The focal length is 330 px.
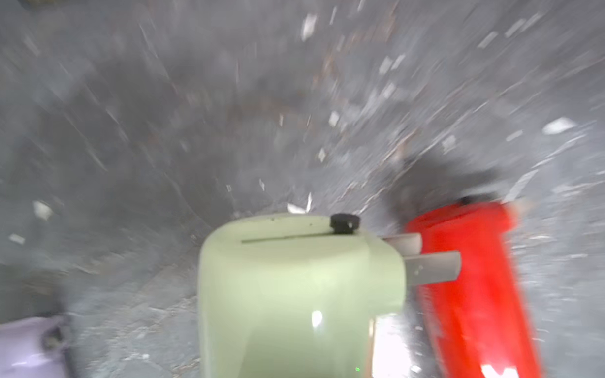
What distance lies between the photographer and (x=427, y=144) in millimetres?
154

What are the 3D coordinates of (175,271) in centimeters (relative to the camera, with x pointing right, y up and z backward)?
(-5.8, -3.5, -14.5)

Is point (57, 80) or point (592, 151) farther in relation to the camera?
point (592, 151)

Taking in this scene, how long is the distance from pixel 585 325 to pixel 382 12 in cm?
16.9

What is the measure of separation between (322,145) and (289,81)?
1.17 inches

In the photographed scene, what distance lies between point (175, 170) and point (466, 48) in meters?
0.139

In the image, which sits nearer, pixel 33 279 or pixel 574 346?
pixel 33 279

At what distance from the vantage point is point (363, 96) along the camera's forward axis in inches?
5.96

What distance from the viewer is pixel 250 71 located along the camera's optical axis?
0.147 m

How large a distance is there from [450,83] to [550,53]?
0.157 ft

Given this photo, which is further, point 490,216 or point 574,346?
point 574,346

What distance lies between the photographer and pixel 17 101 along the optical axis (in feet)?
0.454

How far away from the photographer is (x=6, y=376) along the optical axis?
0.114 m

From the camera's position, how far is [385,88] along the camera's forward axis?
15.2cm

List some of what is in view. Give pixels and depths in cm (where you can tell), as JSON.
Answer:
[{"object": "plug", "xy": [430, 267]}, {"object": "red flashlight", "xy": [482, 322], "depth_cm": 12.1}, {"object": "pale green flashlight", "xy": [288, 341]}]

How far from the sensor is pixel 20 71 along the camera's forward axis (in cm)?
13.8

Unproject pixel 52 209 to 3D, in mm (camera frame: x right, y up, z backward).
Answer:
(-110, -9, -140)

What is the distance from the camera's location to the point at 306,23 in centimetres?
14.9
